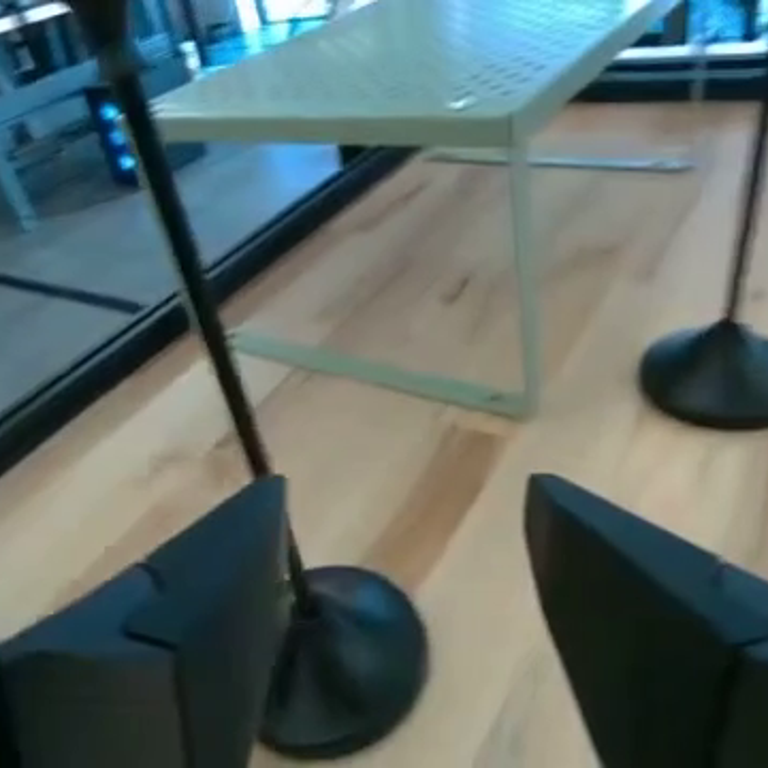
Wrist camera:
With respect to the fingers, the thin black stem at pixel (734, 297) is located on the right.
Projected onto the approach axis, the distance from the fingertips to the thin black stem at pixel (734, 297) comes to 20.0 centimetres.
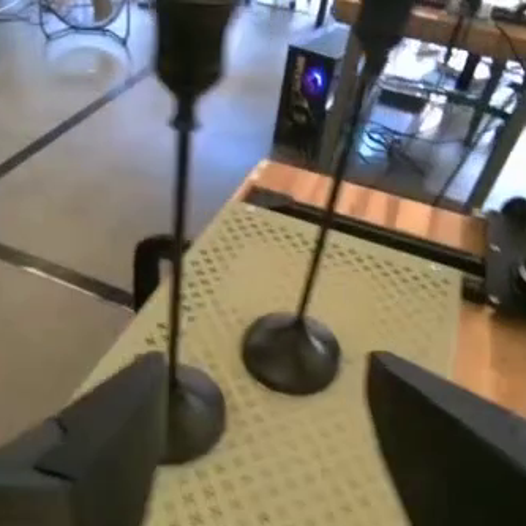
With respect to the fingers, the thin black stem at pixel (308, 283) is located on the right.
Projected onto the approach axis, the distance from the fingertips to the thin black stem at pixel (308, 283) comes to 19.9 centimetres.
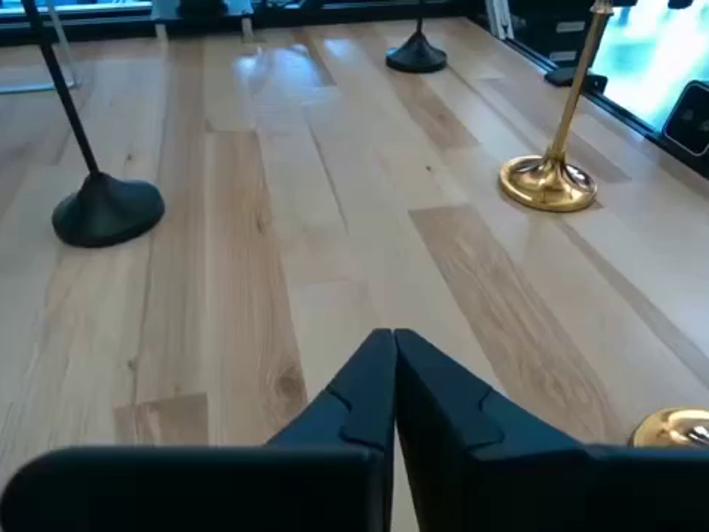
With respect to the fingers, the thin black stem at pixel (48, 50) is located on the left.
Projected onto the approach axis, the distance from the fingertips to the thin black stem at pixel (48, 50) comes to 18.5 centimetres.
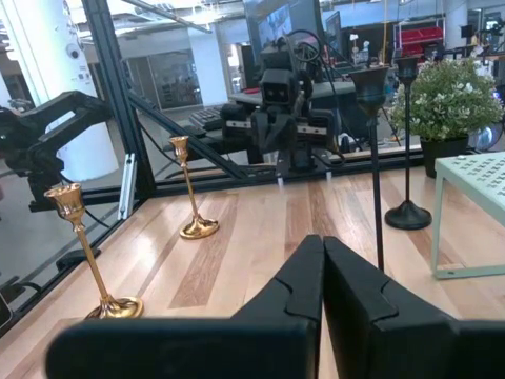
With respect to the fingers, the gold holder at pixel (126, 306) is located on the left.
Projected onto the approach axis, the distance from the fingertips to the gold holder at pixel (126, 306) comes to 22.1 centimetres.
